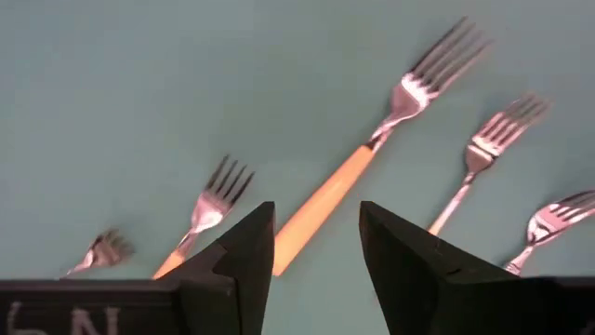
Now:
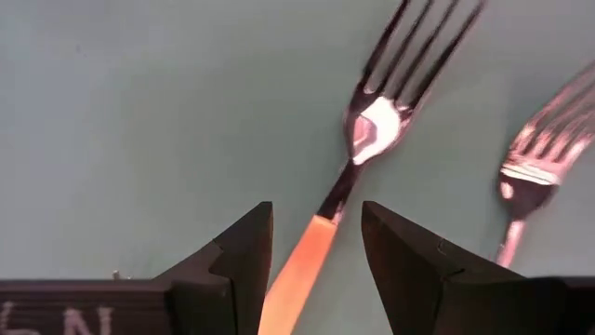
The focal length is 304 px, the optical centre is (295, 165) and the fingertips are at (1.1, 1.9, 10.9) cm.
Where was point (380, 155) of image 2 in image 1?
[408, 119]
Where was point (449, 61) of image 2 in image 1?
[460, 72]
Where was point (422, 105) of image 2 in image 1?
[441, 93]
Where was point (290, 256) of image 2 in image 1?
[334, 172]
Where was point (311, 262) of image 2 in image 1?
[349, 175]
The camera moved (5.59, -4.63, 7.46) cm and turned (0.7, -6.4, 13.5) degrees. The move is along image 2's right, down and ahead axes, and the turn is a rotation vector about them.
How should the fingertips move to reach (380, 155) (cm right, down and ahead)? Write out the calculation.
Match in image 1: (408, 119)
Lens distortion: small
Corrected for the turn = (408, 119) rotated by (-0.7, 6.4, -13.5) degrees = (433, 90)
Disparity in y = 90 − 155 = -65 px
Pixels from centre = 90 − 165 = -75 px
Depth = (focal length × move down − pixels from centre × move ahead) ÷ disparity = (304 × (-4.63) − (-75) × 7.46) ÷ (-65) = (-1407.52 − (-559.5)) ÷ (-65) = -848.02 ÷ (-65) = 13.0 cm
Right of the camera = (x − centre x) × depth ÷ focal length = (380 − 295) × 13.0 ÷ 304 = 3.6 cm
Down from the camera = (y − centre y) × depth ÷ focal length = (155 − 165) × 13.0 ÷ 304 = -0.4 cm
Offset = (right, down, depth) − fingertips = (3.6, -0.4, 13.0) − (1.1, 1.9, 10.9) = (2.5, -2.3, 2.1) cm
Between the fingers? no
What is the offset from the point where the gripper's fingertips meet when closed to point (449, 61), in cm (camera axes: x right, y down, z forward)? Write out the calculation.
Match in image 1: (460, 72)
Lens distortion: small, but the shift is too small to rely on once the turn is undone
Depth ≈ 11.3 cm
Right of the camera = (x − centre x) × depth ÷ focal length = (449 − 295) × 11.3 ÷ 304 = 5.7 cm
Down from the camera = (y − centre y) × depth ÷ focal length = (61 − 165) × 11.3 ÷ 304 = -3.9 cm
Offset = (right, down, depth) − fingertips = (5.7, -3.9, 11.3) − (1.1, 1.9, 10.9) = (4.6, -5.8, 0.4) cm
Between the fingers? no
